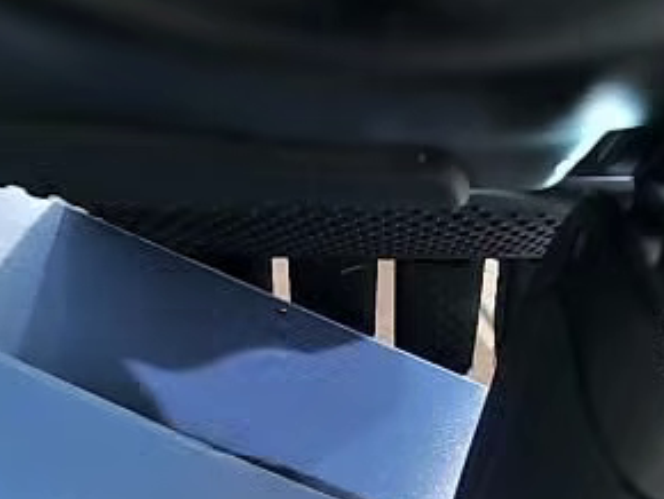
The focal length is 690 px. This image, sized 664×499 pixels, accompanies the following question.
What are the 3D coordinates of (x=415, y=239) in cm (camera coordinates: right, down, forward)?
(1.1, -0.1, 9.4)

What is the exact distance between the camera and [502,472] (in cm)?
7.4

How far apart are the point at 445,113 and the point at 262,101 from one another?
0.015 meters

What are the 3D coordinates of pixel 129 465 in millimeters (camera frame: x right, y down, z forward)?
(-28, 30, 95)

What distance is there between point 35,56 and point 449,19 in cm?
3.2

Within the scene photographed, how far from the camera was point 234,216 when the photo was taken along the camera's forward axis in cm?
9.4

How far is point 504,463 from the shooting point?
0.073 metres

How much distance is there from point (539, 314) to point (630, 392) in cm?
1.3

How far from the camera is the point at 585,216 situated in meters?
0.069

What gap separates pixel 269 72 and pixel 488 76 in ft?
0.055

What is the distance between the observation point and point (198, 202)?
0.067m

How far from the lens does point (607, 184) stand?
7.1cm

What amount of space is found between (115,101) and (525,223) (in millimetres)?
48

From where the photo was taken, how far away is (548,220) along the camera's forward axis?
0.268 ft

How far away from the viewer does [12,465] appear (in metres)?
0.099

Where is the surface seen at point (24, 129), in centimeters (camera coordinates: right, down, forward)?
(-2.6, -1.0, 6.5)

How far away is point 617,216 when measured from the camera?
0.065 meters
